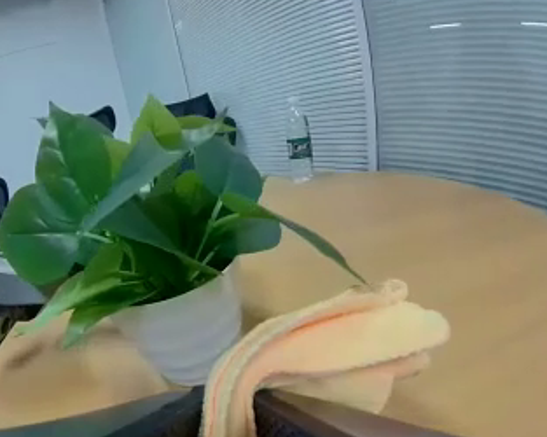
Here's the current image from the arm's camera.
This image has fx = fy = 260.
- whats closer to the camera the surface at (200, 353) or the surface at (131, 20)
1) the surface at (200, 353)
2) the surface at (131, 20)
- 1)
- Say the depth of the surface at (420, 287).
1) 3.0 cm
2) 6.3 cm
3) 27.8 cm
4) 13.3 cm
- 3)
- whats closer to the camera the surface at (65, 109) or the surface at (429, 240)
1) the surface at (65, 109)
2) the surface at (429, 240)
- 2)
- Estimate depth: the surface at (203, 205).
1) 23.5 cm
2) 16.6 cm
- 2)
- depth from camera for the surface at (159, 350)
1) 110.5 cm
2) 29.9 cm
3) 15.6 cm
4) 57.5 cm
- 3)
